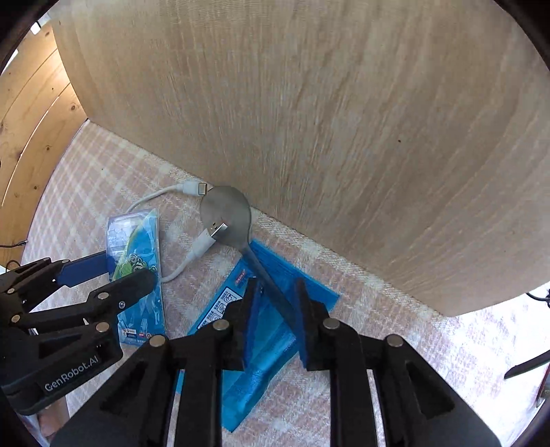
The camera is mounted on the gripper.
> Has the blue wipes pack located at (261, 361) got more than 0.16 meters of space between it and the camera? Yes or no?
No.
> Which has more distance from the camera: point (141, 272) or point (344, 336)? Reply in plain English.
Between point (344, 336) and point (141, 272), the object deeper in the scene is point (141, 272).
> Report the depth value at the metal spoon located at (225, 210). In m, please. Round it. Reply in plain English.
The camera sees the metal spoon located at (225, 210) at a depth of 0.13 meters.
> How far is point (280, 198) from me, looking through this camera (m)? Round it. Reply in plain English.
The distance between the camera and point (280, 198) comes out to 0.12 meters.
